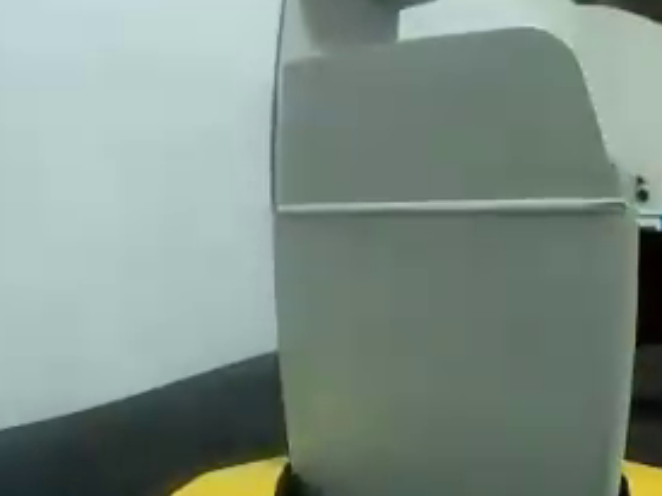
Prompt: More than 20 cm between the camera and the box at (441, 314)?
Response: Nope.

Prompt: Which is further off, point (169, 75) or point (554, 396)?
Response: Point (169, 75).

Prompt: Camera distance of point (639, 128)?
Response: 199.9 cm.

